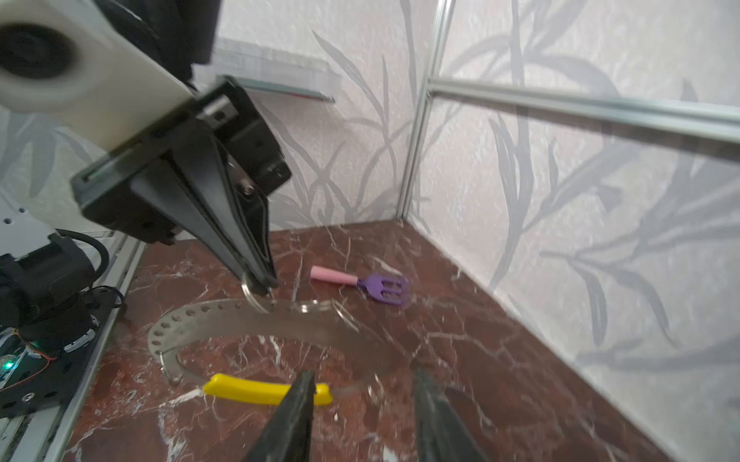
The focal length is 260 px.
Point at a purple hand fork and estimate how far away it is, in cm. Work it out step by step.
Location: (386, 289)
Edges: (322, 280), (407, 292)
Size in pixels = √((407 − 322)² + (292 − 280)²) = 86 px
True size ≈ 18.9 cm
Distance = focal length × true size / size in pixels = 260 × 18.9 / 86 = 57.1 cm
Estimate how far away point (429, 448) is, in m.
0.073
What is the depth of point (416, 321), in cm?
50.7
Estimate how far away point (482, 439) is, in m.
0.346
